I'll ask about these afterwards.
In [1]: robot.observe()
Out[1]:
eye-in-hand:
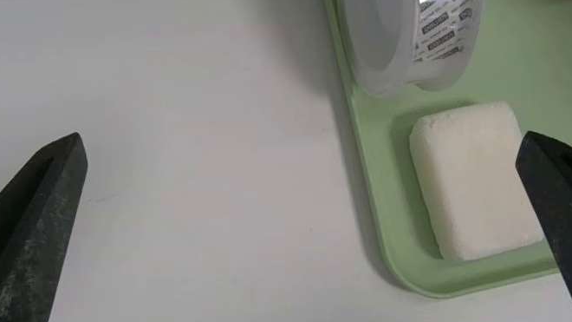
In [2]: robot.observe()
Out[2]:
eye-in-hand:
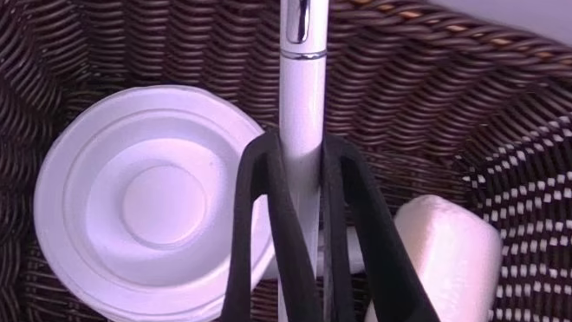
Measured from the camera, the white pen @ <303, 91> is 118 mm away.
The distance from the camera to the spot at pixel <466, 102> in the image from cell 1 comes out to 359 mm.
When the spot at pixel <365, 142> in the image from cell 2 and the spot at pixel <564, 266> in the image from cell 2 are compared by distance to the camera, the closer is the spot at pixel <564, 266> in the image from cell 2.
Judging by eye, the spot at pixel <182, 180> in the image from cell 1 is 322 mm from the camera.
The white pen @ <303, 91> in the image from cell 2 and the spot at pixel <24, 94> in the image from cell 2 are 185 mm apart.
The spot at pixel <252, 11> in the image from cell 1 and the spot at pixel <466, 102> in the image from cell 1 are 146 mm apart.
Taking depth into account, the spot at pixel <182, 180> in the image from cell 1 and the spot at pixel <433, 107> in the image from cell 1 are 161 mm apart.
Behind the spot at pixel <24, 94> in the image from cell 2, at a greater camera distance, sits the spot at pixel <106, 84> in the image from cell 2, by 43 mm.
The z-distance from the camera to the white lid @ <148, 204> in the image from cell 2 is 252 mm.
